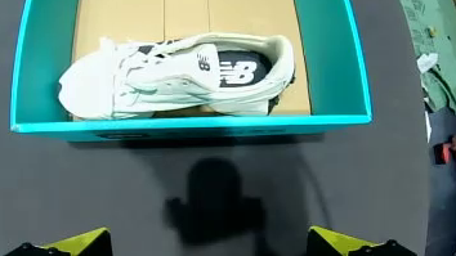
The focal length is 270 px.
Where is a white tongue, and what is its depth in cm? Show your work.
Location: (196, 64)
Opposite edges: (146, 67), (218, 67)
Span in pixels = 218 - 146 = 72 px
True span ~ 7.7 cm
Depth = focal length * true span / span in pixels = 270 * 7.7 / 72 = 28.9 cm
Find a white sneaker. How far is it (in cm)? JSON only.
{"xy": [236, 73], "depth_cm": 33.3}
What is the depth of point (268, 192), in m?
0.373
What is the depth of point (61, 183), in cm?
35.0
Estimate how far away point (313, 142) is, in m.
0.384
